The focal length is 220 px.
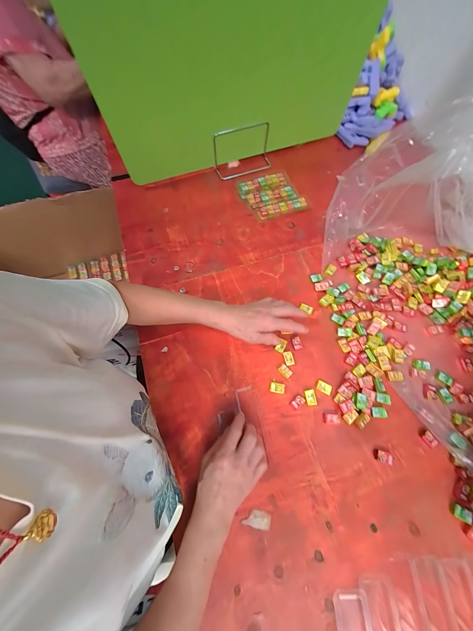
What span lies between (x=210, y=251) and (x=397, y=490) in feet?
1.856

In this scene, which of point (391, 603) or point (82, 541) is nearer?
point (82, 541)

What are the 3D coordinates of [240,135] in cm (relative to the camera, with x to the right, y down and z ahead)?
(1.1, -45.5, 56.0)

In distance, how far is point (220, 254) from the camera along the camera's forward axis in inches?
20.39

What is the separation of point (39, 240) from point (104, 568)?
36.61 inches

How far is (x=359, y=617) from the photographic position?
0.307 meters

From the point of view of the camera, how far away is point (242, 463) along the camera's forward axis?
0.319m

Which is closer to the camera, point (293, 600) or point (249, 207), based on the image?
point (293, 600)

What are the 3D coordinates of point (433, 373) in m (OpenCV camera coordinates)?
(0.377, 0.111, 0.425)

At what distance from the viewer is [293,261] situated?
1.683ft

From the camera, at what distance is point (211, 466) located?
0.317m

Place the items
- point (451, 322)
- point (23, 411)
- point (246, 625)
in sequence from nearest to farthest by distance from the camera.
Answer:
point (23, 411) → point (246, 625) → point (451, 322)

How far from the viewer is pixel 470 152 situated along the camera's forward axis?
0.357 metres

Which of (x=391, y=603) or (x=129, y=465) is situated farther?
(x=391, y=603)

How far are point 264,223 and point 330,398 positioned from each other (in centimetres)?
41.8

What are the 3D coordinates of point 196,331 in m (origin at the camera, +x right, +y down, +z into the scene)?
(-0.082, 0.032, 0.451)

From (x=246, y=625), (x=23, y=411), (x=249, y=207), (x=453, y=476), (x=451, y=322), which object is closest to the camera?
(x=23, y=411)

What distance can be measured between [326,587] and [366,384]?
0.295m

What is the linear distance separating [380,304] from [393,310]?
0.097ft

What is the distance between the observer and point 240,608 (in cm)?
30.6

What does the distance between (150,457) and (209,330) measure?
23.4 cm

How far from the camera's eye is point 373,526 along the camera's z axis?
341 millimetres

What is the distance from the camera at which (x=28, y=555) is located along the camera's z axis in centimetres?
14.9
